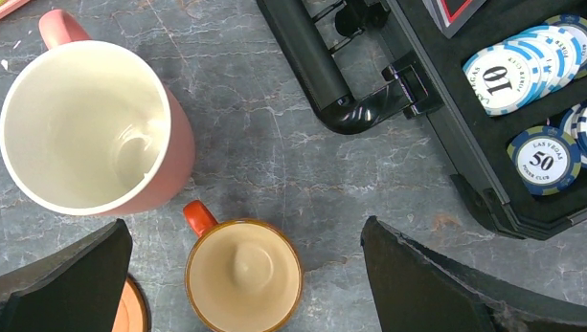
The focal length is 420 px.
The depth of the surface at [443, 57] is 25 cm.
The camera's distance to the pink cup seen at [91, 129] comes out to 24 cm.
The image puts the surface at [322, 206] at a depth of 28 cm.
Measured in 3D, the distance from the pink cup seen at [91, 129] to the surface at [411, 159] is 21 cm.
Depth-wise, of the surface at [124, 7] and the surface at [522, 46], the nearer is the surface at [522, 46].
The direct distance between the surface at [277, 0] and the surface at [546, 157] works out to 19 cm.
